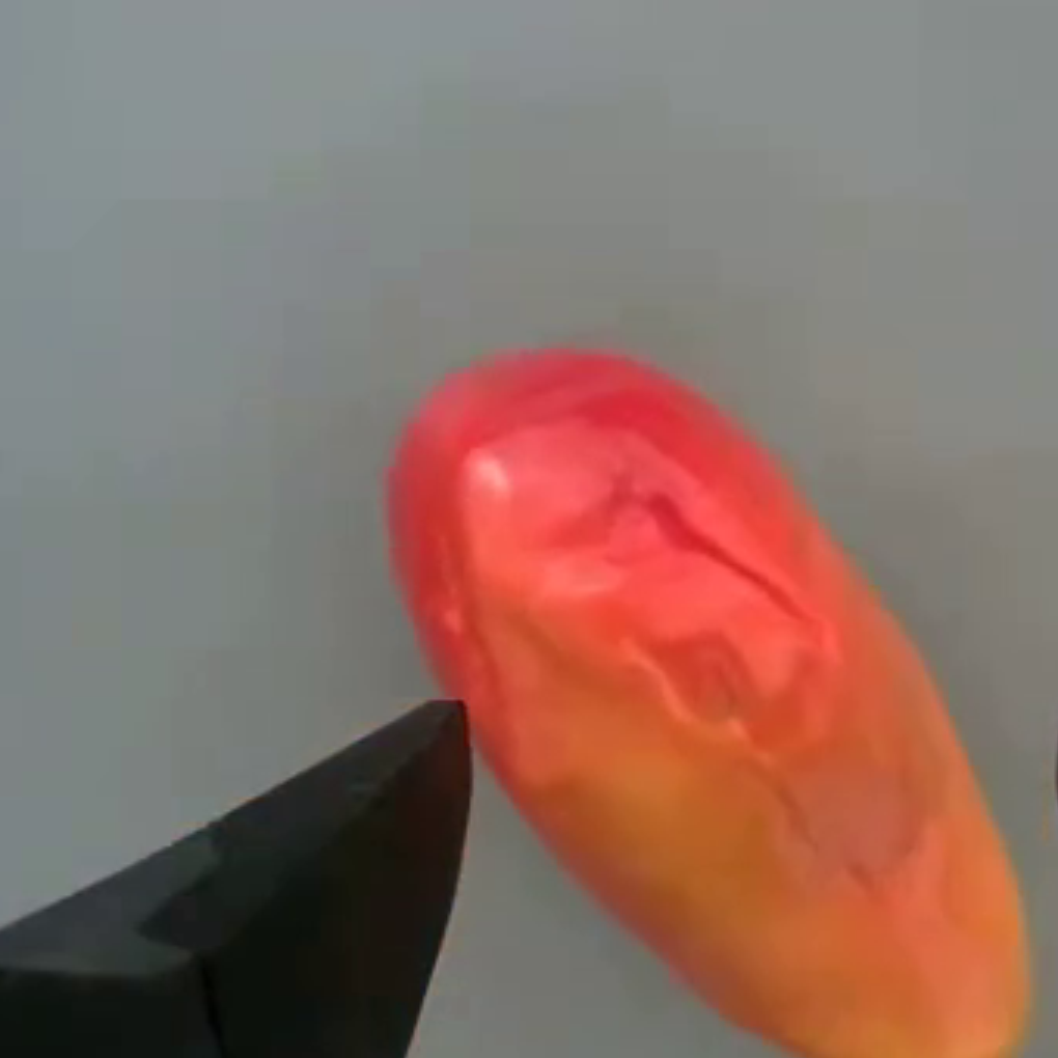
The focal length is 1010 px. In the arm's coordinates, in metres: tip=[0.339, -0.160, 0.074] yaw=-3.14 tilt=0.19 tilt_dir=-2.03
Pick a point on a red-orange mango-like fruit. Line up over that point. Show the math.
Red-orange mango-like fruit: at (701, 717)
Where the gripper would land: (748, 697)
Error right in the picture ~ -0.006 m
Error up in the picture ~ -0.002 m
Picture right, in the arm's axes = (cos(yaw), sin(yaw)) = (cos(-3.14), sin(-3.14)) = (-1.000, -0.002)
Picture up, in the arm's axes = (-sin(yaw), cos(yaw)) = (0.002, -1.000)
Move = error right * picture right + error up * picture up = -0.006 * (-1.000, -0.002) + (-0.002) * (0.002, -1.000) = (0.006, 0.002) m
New position = tip + move = (0.339, -0.160) + (0.006, 0.002) = (0.345, -0.158) m
Distance to move = sqrt(0.006**2 + 0.002**2) = 0.006 m
Lined up to begin with (within 0.02 m)? 0.006 < 0.02, so yes
